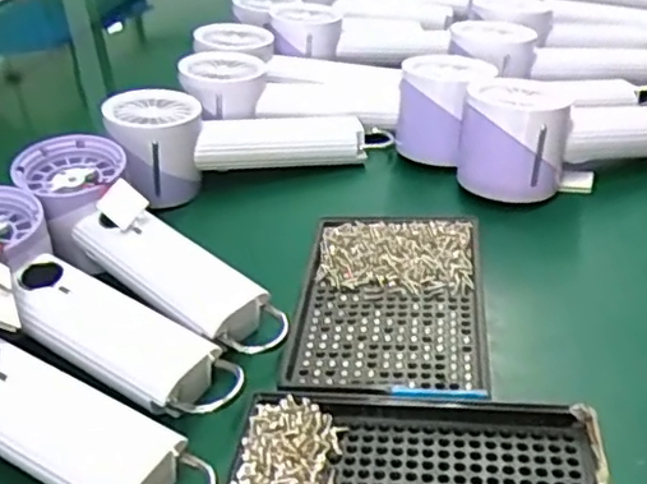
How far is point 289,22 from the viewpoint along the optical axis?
64.9cm

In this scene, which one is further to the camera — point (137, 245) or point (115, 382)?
point (137, 245)

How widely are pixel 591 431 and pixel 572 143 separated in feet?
0.764

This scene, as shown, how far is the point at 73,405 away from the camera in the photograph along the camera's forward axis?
0.322 meters

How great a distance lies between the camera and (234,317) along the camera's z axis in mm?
375

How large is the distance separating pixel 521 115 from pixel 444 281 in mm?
120

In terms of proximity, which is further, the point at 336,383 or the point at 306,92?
the point at 306,92

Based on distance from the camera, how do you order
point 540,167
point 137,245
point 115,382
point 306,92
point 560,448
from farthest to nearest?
point 306,92 > point 540,167 > point 137,245 > point 115,382 > point 560,448

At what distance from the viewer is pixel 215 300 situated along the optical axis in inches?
15.11

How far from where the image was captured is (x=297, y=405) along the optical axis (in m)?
0.319

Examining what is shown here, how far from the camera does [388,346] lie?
1.178 feet

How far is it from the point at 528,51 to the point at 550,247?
0.182 metres

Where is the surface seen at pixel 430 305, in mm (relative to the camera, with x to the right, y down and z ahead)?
(53, 31, 383)

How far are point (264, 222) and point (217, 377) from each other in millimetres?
173

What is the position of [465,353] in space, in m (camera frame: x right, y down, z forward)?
(0.064, 0.050, 0.351)

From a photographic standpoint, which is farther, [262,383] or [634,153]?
[634,153]

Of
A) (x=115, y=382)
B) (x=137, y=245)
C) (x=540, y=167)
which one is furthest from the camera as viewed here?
(x=540, y=167)

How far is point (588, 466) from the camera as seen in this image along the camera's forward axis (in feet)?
0.956

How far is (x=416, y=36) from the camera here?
69.7 centimetres

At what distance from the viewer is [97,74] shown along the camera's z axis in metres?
1.493

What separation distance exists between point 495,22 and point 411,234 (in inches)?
10.53

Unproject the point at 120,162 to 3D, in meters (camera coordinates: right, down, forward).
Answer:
(-0.117, -0.046, 0.443)
